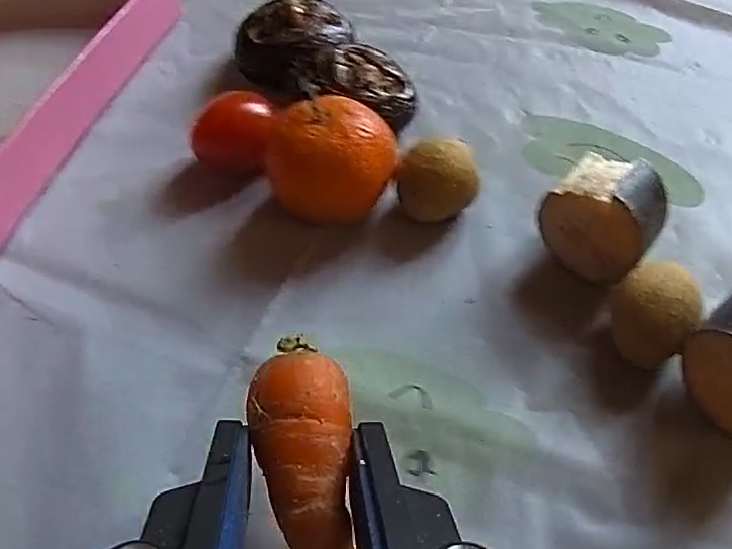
Of the small orange at pixel x=331, y=152 and the small tan round fruit at pixel x=438, y=180, which is smaller once you account for perspective? Answer: The small tan round fruit.
depth check: moving the carrot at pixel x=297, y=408 to the small orange at pixel x=331, y=152, does it go closer to the camera or farther from it? Answer: Farther.
If the small tan round fruit at pixel x=438, y=180 stays put, does the carrot need a nudge closer to the camera or farther from the camera to meet it? Answer: Farther.
In the picture, would the carrot be moved right or left to get to the small tan round fruit at pixel x=438, y=180? Answer: Right.
To get to the small tan round fruit at pixel x=438, y=180, does the carrot need to travel up or down in the frame? Answer: Up.
which way does the small orange at pixel x=331, y=152 move in the image to get to the carrot, up or down? Answer: Down.
